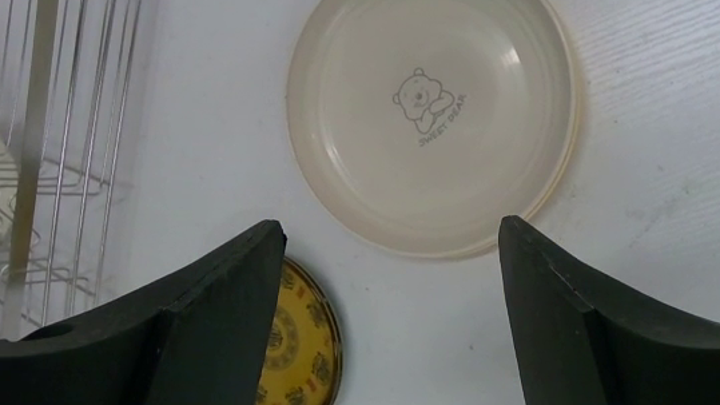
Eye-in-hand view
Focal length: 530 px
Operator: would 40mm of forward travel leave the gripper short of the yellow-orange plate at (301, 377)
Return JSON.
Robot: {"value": true}
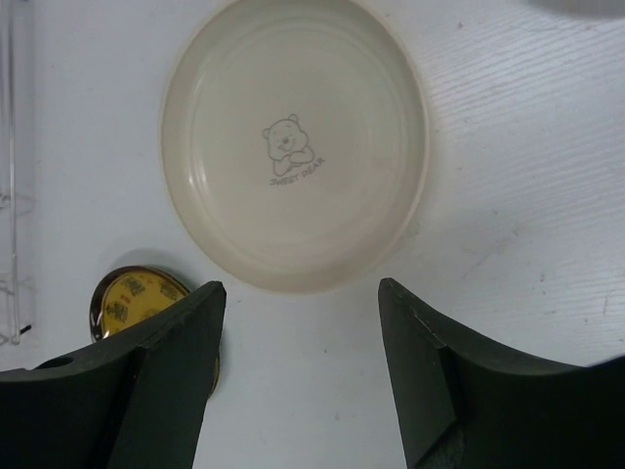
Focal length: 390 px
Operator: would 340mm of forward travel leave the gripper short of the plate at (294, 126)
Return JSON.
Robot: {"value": false}
